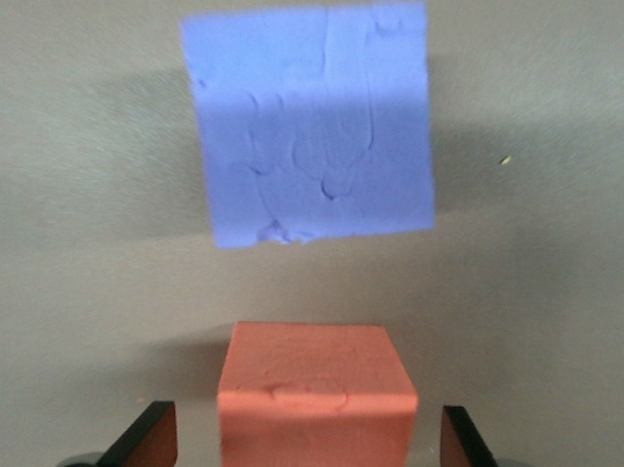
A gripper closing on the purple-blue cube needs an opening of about 61 mm.
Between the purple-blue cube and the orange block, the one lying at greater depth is the orange block.
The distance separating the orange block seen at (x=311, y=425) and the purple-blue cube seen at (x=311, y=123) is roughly 89 mm.
